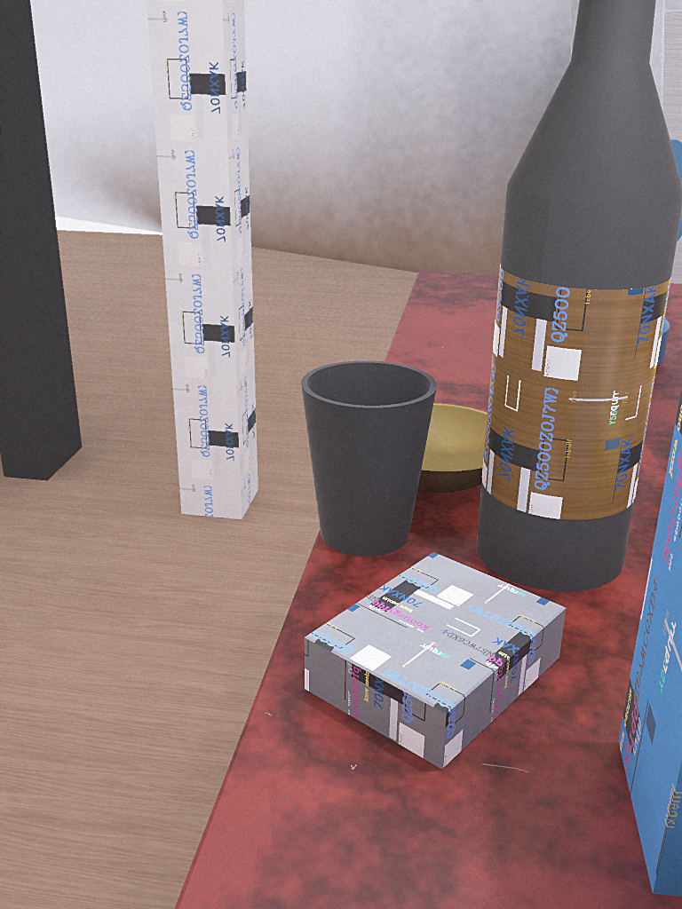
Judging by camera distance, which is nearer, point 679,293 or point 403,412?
point 403,412

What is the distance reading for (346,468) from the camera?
45.0 centimetres

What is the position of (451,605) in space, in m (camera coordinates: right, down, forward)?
(0.047, 0.064, 0.388)

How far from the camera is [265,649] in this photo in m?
1.63

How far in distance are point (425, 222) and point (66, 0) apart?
2339 millimetres

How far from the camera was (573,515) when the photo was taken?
43.0 cm

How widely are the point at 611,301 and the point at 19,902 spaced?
1.12m

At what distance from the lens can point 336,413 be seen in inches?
17.18

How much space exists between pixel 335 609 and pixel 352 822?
128 millimetres

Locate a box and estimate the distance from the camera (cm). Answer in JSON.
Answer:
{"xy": [433, 655], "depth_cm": 35.6}

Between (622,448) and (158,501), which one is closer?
(622,448)

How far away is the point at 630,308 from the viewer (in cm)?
39.1

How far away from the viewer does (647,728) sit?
1.012 ft

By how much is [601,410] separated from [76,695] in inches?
51.36

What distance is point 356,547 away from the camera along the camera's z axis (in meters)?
0.47

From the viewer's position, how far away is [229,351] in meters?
1.90

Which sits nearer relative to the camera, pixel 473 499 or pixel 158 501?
pixel 473 499

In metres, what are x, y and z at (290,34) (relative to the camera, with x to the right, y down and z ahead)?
(-0.227, -1.901, 4.145)
